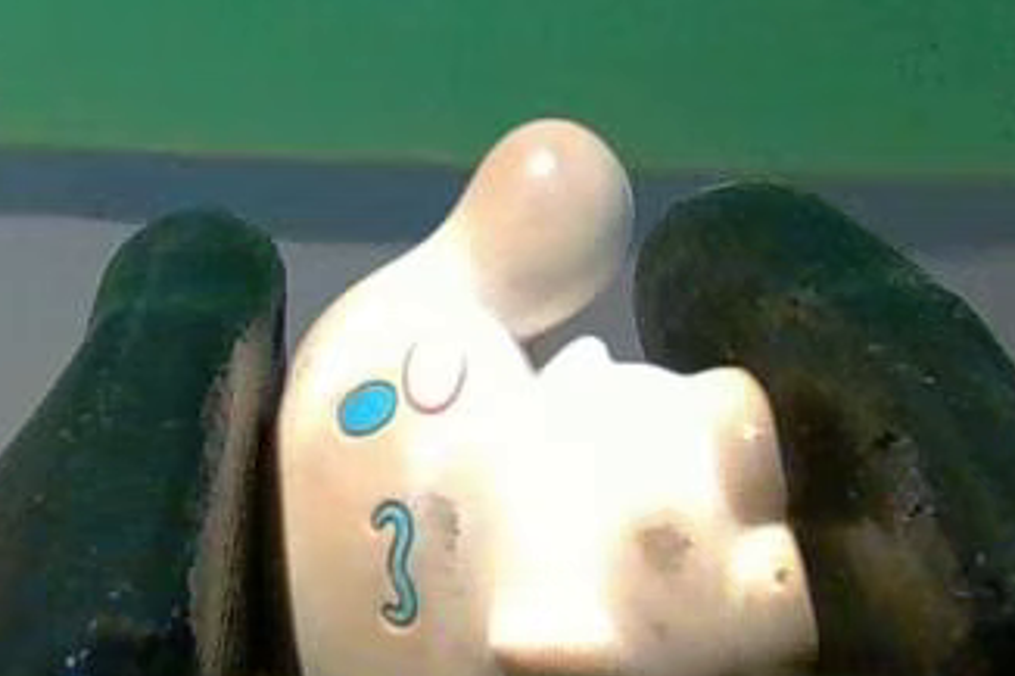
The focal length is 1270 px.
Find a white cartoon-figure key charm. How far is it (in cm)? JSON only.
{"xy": [509, 534], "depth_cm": 7.5}
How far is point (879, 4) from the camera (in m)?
0.29
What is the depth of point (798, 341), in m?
0.07
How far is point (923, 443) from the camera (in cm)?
6.4
